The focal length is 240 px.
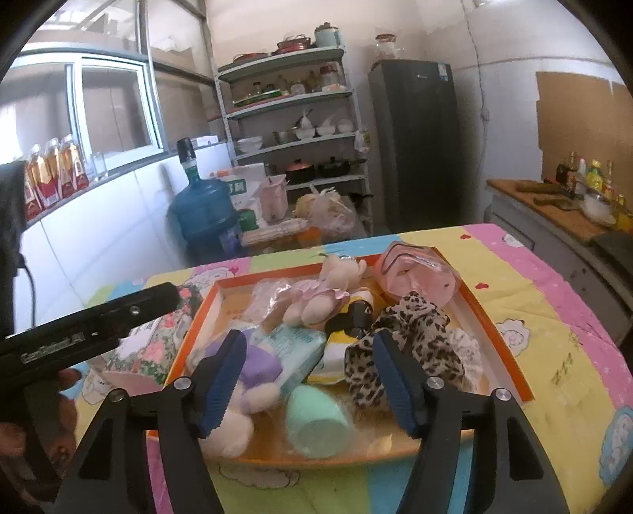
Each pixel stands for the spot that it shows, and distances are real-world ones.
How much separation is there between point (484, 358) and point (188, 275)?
18.52 inches

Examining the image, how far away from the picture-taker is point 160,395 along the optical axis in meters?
0.06

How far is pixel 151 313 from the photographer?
116mm

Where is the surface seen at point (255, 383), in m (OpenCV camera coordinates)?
(-0.040, 0.080, 0.158)

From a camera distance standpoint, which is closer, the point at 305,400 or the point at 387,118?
the point at 305,400

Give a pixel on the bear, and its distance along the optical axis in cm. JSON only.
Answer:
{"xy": [316, 295], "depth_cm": 20.7}

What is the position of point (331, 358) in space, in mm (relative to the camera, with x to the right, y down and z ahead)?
(16, 69, 182)

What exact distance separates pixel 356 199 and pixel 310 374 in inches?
73.04

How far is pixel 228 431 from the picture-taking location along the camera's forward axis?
12.3 cm

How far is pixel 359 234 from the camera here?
1.05 metres

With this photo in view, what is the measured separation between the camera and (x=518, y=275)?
0.25 m

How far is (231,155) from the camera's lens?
1655 mm

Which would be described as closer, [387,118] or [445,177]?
[387,118]

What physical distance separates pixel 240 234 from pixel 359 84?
169.8cm

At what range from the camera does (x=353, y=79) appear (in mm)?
1580

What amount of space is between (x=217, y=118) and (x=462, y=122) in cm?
199.2

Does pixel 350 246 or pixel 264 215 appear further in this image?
pixel 264 215

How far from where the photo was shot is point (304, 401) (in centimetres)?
14.7
